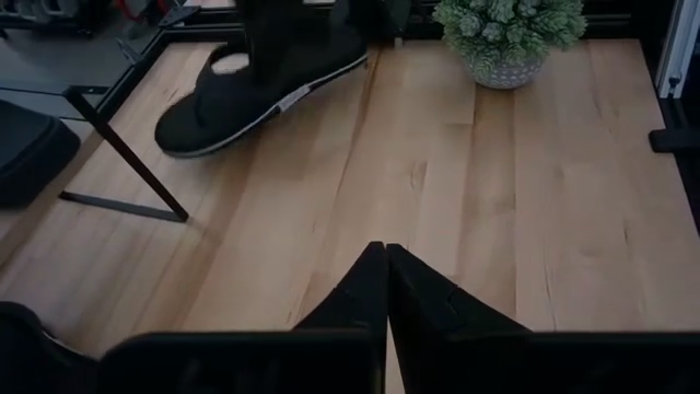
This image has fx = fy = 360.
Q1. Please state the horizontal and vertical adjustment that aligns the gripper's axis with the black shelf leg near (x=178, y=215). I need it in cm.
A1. Left 20.5cm / down 9.5cm

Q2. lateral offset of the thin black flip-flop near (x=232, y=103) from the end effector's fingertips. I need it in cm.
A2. Left 16.2cm

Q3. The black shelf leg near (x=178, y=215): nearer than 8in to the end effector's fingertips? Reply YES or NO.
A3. NO

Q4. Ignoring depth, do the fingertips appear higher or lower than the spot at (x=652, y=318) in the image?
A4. Higher

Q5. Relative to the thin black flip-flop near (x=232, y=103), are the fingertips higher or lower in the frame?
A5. Lower

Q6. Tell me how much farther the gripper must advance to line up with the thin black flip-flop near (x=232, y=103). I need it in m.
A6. 0.360m

